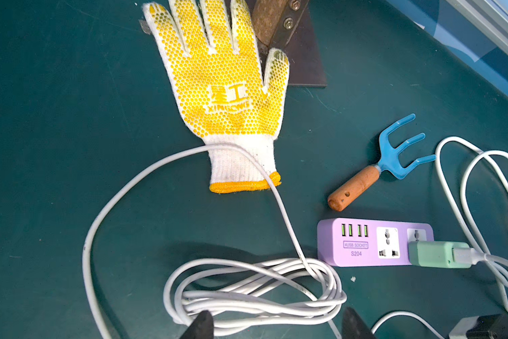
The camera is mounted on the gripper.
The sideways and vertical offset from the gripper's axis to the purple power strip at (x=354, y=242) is 8 centimetres right and 7 centimetres down.
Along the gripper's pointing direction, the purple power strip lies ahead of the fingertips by 13 centimetres.
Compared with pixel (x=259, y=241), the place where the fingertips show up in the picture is lower.
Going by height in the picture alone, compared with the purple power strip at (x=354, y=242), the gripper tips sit lower.
